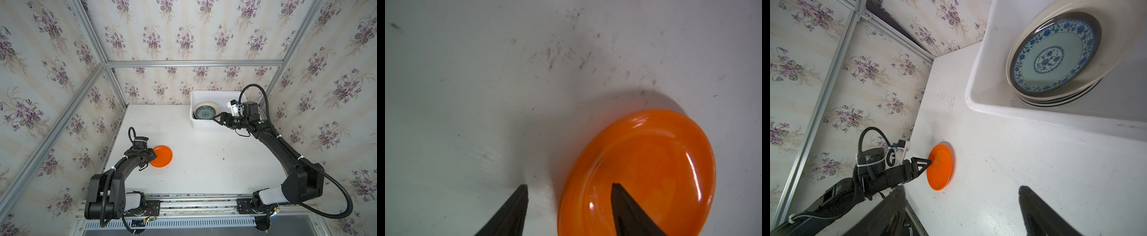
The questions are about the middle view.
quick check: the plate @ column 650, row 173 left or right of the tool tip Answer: Hmm, right.
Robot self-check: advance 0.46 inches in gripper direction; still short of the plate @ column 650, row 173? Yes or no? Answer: Yes.
